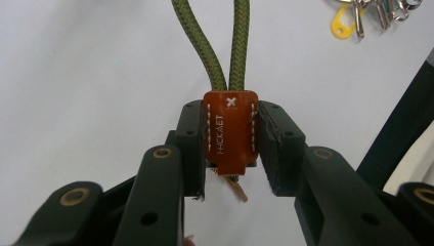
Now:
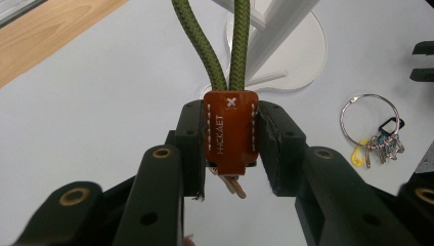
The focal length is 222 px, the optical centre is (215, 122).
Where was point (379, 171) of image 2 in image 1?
[379, 45]
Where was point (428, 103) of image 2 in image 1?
out of view
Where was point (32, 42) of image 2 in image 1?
out of view
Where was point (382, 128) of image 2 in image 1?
out of view
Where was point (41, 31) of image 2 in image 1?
out of view
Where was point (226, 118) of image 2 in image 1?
moved
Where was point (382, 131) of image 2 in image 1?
out of view
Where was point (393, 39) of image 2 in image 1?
out of view
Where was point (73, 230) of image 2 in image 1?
on the gripper
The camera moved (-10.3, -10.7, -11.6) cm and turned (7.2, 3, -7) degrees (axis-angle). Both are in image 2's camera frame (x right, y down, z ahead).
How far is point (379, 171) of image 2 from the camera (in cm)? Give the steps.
Same point in image 1: (379, 45)
Lens distortion: small
With the camera's turn undone = (379, 45) rotated by (-7.2, -3, 7) degrees = (363, 95)
Shift in y = 95 − 171 = -76 px
Pixels from centre = 95 − 122 = -27 px
Depth = (focal length × move down − pixels from centre × move ahead) ÷ shift = (222 × (-10.7) − (-27) × (-11.6)) ÷ (-76) = (-2375.4 − 313.2) ÷ (-76) = -2688.6 ÷ (-76) = 35.4 cm
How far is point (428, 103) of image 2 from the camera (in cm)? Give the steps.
Same point in image 1: out of view, so can't triangulate
Depth ≈ 39.4 cm
